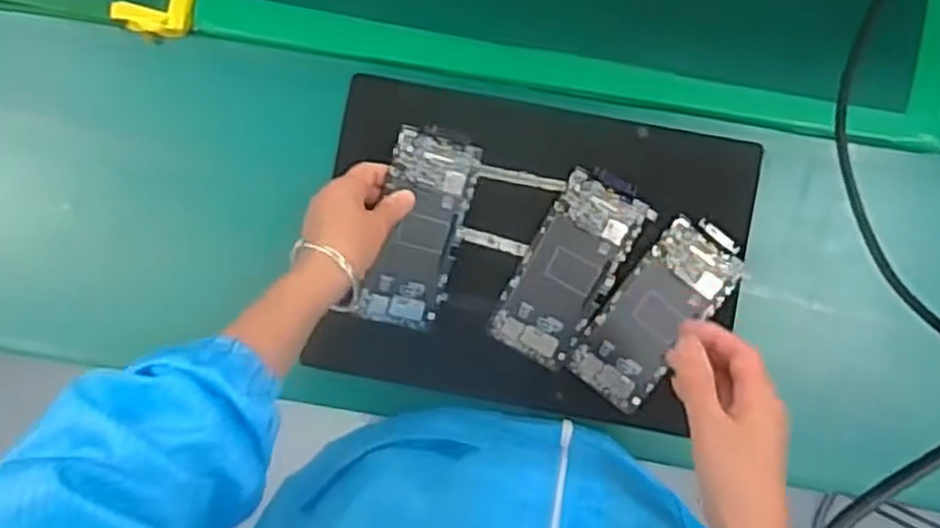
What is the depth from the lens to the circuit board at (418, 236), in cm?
65.1
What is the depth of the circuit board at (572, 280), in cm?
66.9
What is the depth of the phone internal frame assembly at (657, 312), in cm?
65.7
